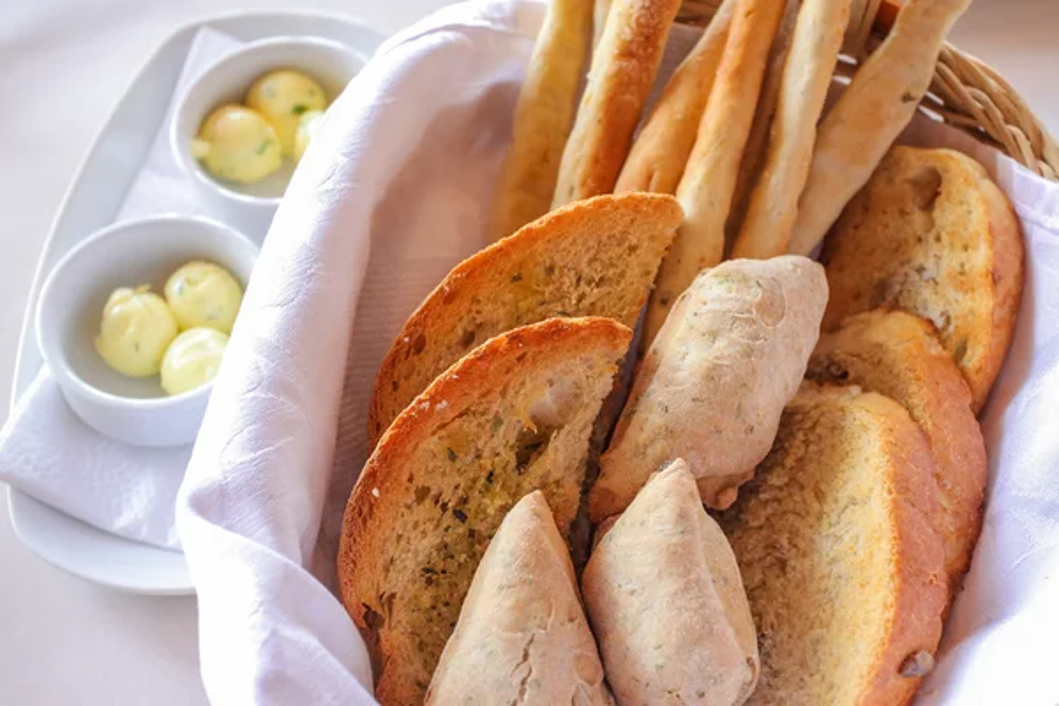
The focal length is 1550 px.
Operator: Give me the direct distance from the herb butter ball located at column 135, row 332 to the toasted bread slice located at column 530, row 290. (Unit: m) A rough figure will do.
Robot: 0.15 m.
Operator: the depth at the toasted bread slice located at column 530, row 290? (Unit: m) A rough figure will do.
Robot: 0.48 m.
Operator: Determine the physical width of the herb butter ball located at column 135, row 332. (Unit: m) A rough figure will do.
Robot: 0.03 m.
